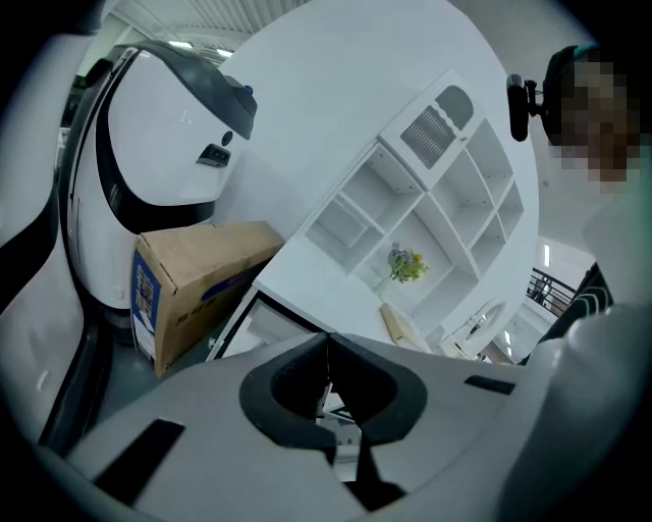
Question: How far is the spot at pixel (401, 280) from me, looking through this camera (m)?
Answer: 0.826 m

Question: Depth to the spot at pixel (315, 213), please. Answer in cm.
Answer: 59.9 cm

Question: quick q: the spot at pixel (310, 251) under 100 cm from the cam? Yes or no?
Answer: yes

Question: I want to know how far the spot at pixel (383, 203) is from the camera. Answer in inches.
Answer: 31.5 in

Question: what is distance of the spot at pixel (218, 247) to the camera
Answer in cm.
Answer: 37.0 cm

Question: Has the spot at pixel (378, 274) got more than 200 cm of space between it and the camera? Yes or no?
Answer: no

